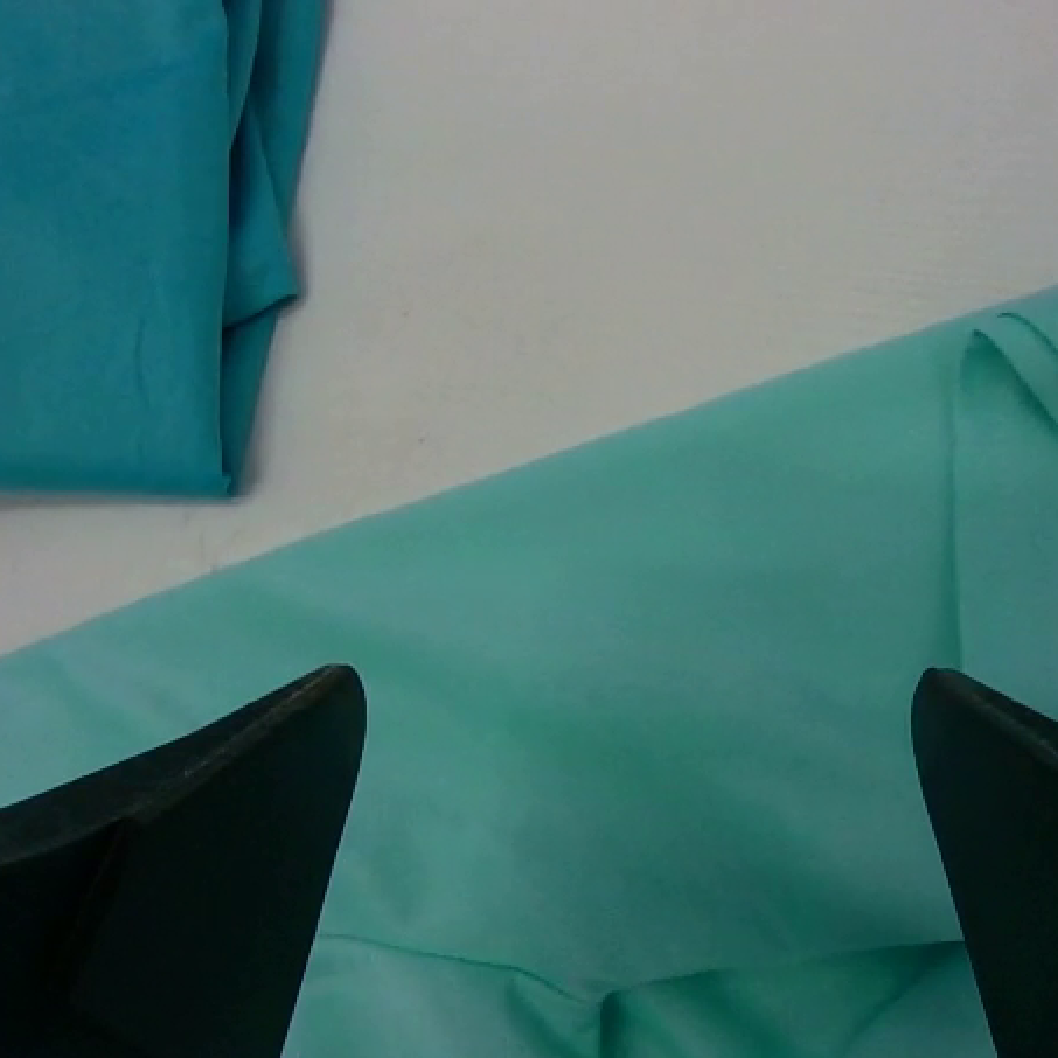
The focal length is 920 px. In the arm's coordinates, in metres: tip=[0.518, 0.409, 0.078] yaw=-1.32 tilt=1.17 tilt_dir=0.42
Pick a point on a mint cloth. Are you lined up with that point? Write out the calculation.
Mint cloth: at (638, 888)
Going straight down, the gripper lands at: (724, 710)
Error right in the picture ≈ -0.020 m
Error up in the picture ≈ -0.038 m
Picture right, in the arm's axes = (cos(yaw), sin(yaw)) = (cos(-1.32), sin(-1.32)) = (0.248, -0.969)
Picture up, in the arm's axes = (-sin(yaw), cos(yaw)) = (0.969, 0.248)
Move = error right * picture right + error up * picture up = -0.020 * (0.248, -0.969) + (-0.038) * (0.969, 0.248) = (-0.042, 0.010) m
Goal = tip + move = (0.518, 0.409) + (-0.042, 0.010) = (0.476, 0.419) m
Distance to move = sqrt((-0.042)^2 + 0.010^2) = 0.043 m
Lined up (within 0.02 m)? 0.043 >= 0.02, so no
